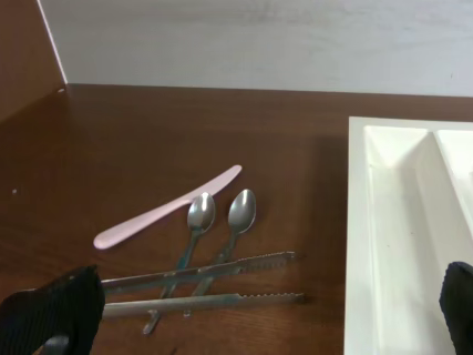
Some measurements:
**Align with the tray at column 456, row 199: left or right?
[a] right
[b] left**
a

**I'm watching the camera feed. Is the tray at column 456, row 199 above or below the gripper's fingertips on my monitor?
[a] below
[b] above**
b

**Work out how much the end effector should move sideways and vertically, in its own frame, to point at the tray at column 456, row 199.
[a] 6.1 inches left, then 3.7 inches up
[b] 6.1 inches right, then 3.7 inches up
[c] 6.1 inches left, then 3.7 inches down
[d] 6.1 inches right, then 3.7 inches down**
d

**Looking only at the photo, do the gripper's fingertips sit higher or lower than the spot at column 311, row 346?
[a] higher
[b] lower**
a

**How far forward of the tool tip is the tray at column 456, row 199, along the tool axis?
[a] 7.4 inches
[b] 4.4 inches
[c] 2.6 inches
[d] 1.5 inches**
a

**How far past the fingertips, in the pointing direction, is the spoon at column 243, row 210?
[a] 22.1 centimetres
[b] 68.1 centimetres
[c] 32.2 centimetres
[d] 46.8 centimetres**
a

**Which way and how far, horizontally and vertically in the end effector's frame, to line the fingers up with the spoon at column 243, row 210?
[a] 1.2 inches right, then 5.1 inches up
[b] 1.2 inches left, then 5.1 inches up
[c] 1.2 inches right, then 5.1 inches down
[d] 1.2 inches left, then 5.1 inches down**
d

